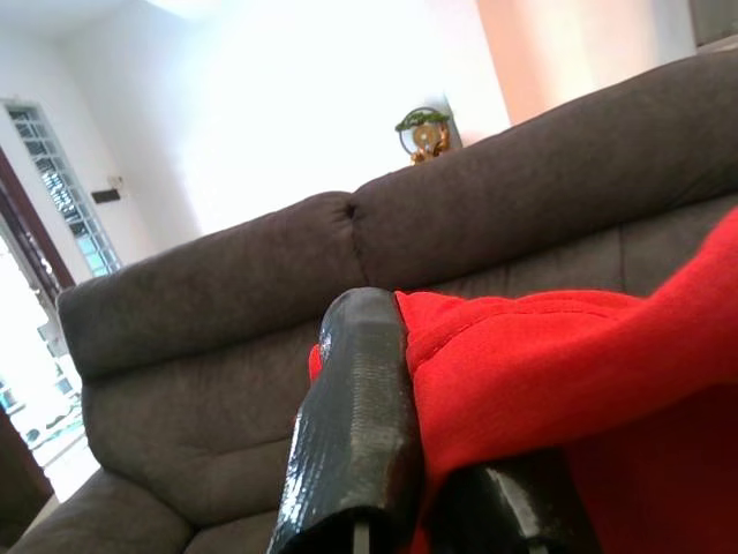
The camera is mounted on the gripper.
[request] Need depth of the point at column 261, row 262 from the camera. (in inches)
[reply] Roughly 33.5 in.
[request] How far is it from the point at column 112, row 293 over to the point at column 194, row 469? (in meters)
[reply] Roughly 0.376 m.
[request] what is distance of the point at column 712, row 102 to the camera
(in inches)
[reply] Roughly 27.3 in.
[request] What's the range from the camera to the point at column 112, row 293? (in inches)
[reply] Roughly 36.2 in.
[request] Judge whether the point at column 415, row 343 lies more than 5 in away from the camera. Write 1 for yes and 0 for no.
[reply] 0
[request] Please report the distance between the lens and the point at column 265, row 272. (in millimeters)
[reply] Roughly 850 mm.
